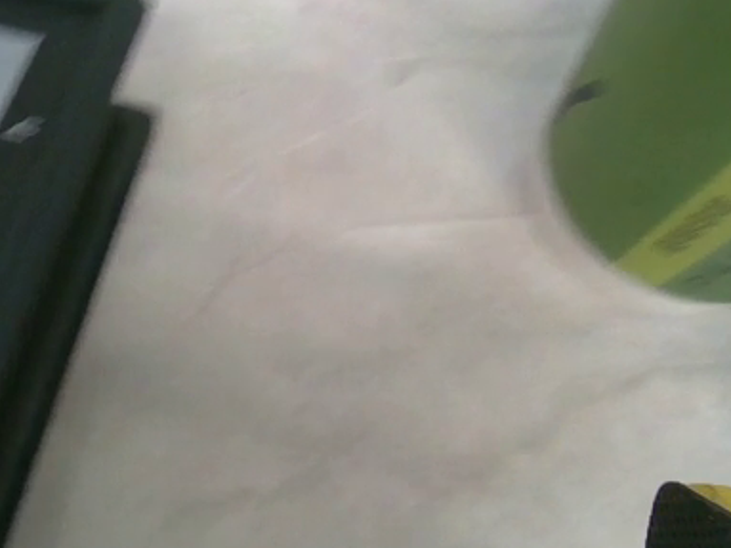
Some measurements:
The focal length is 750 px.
The distance of the surface at (418, 224) from the surface at (102, 270) is about 3.0 in.
Along the camera's viewing axis, the surface at (102, 270) is 6.3 in out.
From the viewpoint of this photo, the surface at (182, 352) is 6.2 in away.
Of the two, the surface at (298, 518) and the surface at (333, 251), the farther is the surface at (333, 251).
The image puts the surface at (285, 220) at a depth of 7.0 in.
The camera depth at the surface at (417, 323) is 6.8 in.
The surface at (298, 518) and the surface at (285, 220) sit about 2.7 in from each other.
From the viewpoint of this photo, the surface at (418, 224) is 7.3 in away.
